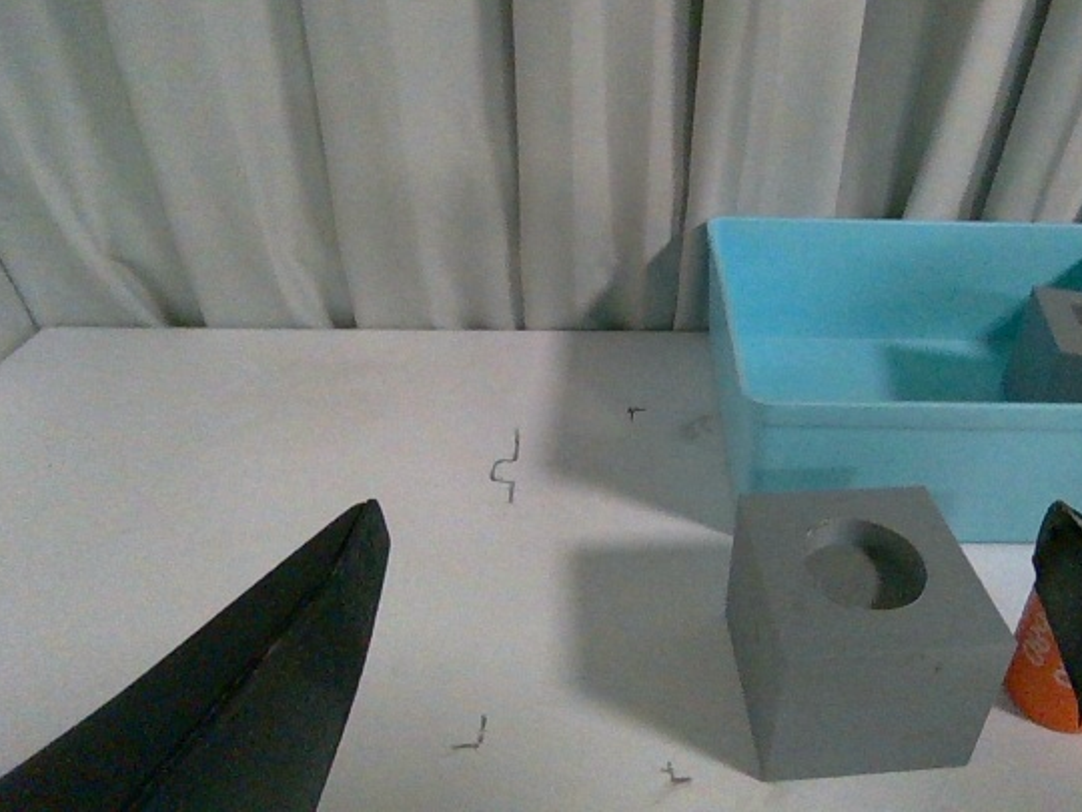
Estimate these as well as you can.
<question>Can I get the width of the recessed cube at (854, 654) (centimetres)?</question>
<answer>approximately 11.9 centimetres</answer>
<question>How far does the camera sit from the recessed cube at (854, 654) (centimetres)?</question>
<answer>approximately 29.0 centimetres</answer>
